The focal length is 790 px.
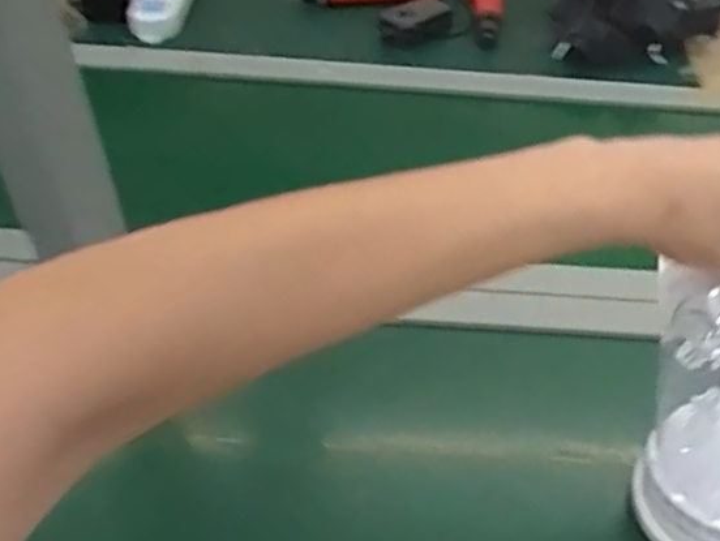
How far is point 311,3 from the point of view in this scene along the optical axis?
1.136m

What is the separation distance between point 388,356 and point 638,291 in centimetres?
25.0

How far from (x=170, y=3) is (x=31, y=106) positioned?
0.979 feet

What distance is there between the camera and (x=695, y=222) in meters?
0.353

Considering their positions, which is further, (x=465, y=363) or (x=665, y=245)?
(x=465, y=363)

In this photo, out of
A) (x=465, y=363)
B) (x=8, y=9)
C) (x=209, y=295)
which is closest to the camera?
(x=209, y=295)

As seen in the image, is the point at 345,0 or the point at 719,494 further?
the point at 345,0

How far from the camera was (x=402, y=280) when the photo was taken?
0.986 feet

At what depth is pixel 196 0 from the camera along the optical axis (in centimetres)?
109.9

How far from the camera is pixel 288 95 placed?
1.031 meters

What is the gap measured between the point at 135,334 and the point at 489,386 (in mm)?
509

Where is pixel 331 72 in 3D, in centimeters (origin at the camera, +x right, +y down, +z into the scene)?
(-3.4, -25.2, 101.7)

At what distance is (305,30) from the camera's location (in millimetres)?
1194

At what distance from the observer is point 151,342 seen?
25.0 centimetres

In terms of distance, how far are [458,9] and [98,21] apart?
0.499 m

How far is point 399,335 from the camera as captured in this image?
2.190 feet

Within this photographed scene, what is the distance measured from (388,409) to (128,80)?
56.6cm

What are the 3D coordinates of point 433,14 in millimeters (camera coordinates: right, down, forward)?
(98, -335, 1032)

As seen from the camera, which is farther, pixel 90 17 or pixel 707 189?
pixel 90 17

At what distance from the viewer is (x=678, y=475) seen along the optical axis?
1.683 ft

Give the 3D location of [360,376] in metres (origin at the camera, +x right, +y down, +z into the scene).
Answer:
(0.002, 0.089, 0.669)

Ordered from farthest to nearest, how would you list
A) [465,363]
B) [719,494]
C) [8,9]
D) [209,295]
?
1. [8,9]
2. [465,363]
3. [719,494]
4. [209,295]

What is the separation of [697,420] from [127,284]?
0.402 metres
